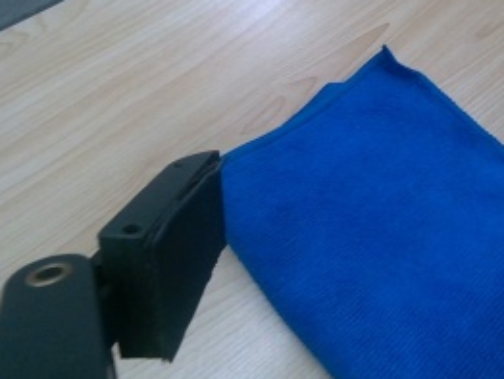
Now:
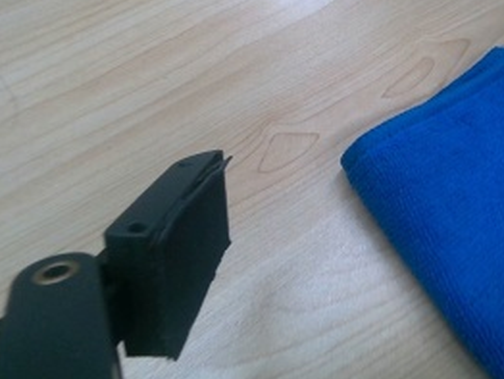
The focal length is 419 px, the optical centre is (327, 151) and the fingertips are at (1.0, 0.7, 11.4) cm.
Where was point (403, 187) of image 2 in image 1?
[229, 206]
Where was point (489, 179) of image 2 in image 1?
[313, 191]
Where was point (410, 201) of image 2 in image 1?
[235, 215]
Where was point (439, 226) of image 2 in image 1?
[257, 232]
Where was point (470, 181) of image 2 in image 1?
[294, 194]
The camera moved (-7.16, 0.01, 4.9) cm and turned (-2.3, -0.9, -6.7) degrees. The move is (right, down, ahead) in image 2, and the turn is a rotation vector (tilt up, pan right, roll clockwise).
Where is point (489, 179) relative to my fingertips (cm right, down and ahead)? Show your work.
Match in image 1: (313, 191)
Lens distortion: small
Without the rotation = (313, 191) rotated by (2.3, 0.9, 6.7) degrees = (316, 173)
Parallax in x = 316 - 489 = -173 px
Pixels from centre = 316 - 327 = -11 px
Depth = (focal length * move right - pixels from centre * move ahead) / parallax = (419 * (-7.16) - (-11) * 4.9) / (-173) = (-3000.04 - (-53.9)) / (-173) = -2946.14 / (-173) = 17.0 cm
Right of the camera = (x - centre x) * depth / focal length = (489 - 327) * 17.0 / 419 = 6.6 cm
Down from the camera = (y - centre y) * depth / focal length = (179 - 151) * 17.0 / 419 = 1.1 cm
Offset = (right, down, depth) - fingertips = (6.6, 1.1, 17.0) - (1.0, 0.7, 11.4) = (5.6, 0.4, 5.6) cm
If I closed now, would that point be between the fingertips? no
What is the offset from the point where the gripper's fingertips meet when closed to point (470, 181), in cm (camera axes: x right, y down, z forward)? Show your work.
Match in image 1: (294, 194)
Lens distortion: small
Without the rotation = (294, 194) rotated by (2.3, 0.9, 6.7) degrees = (297, 173)
Parallax in x = 297 - 470 = -173 px
Pixels from centre = 297 - 327 = -30 px
Depth = (focal length * move right - pixels from centre * move ahead) / parallax = (419 * (-7.16) - (-30) * 4.9) / (-173) = (-3000.04 - (-147)) / (-173) = -2853.04 / (-173) = 16.5 cm
Right of the camera = (x - centre x) * depth / focal length = (470 - 327) * 16.5 / 419 = 5.6 cm
Down from the camera = (y - centre y) * depth / focal length = (181 - 151) * 16.5 / 419 = 1.2 cm
Offset = (right, down, depth) - fingertips = (5.6, 1.2, 16.5) - (1.0, 0.7, 11.4) = (4.6, 0.5, 5.1) cm
If I closed now, would that point be between the fingertips? no
